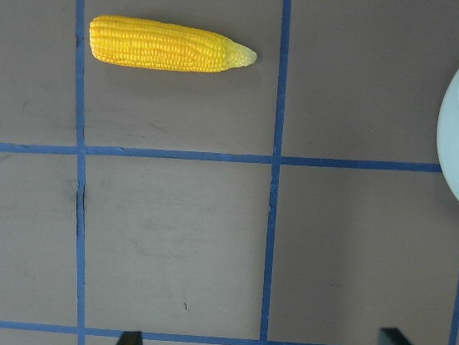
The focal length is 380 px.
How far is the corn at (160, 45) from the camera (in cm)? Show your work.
Actual span ~ 18.3 cm
Opposite edges: (90, 36), (256, 58)
Span in the image = sqrt((256 - 90)**2 + (58 - 36)**2) = 167 px
Distance = focal length * actual span / span in the image = 380 * 18.3 / 167 = 41.6 cm
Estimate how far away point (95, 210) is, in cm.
48.6
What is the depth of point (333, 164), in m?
0.46
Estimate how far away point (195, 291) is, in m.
0.49
